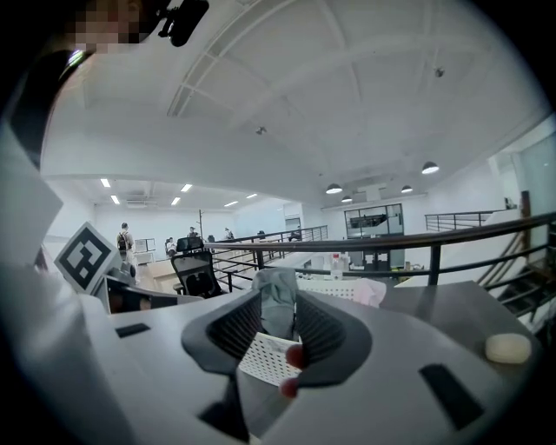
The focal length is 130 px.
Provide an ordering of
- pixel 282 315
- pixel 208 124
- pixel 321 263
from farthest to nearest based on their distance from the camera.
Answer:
pixel 321 263 → pixel 208 124 → pixel 282 315

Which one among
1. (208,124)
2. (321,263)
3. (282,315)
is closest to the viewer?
(282,315)

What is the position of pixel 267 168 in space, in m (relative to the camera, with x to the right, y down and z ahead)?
(-0.344, -1.619, 3.532)

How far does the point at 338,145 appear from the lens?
345.3 cm

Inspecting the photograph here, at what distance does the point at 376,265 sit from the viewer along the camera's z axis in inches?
235.62

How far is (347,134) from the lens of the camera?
9.806 feet

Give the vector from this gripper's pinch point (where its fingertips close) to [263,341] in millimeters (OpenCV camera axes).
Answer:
(-22, 164, 92)

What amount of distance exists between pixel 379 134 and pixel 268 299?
4.714 meters

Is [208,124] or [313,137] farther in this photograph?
[313,137]

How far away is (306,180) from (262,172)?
7.837ft

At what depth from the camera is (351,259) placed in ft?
23.058

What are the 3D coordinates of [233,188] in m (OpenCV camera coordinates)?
(-1.042, -0.843, 2.824)

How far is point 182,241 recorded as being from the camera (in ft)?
4.648

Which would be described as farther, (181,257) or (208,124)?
(208,124)

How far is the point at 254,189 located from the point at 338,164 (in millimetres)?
3326

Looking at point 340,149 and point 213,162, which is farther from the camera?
point 340,149

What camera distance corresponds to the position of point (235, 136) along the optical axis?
2693 millimetres

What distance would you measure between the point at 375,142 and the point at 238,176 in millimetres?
4174

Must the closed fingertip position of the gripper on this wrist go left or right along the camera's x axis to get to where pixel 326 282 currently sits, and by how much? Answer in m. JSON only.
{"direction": "right", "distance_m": 0.156}

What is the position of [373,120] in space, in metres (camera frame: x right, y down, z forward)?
(2.395, -2.685, 2.391)

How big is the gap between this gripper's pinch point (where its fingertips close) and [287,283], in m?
0.344

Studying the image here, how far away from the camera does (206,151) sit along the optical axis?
224.5 centimetres

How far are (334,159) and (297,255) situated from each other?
368.4 centimetres

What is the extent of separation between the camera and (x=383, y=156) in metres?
3.632

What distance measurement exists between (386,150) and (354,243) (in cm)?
481.7

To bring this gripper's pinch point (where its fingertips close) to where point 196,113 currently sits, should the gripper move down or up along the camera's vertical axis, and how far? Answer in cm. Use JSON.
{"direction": "up", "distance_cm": 228.2}

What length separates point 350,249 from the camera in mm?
794
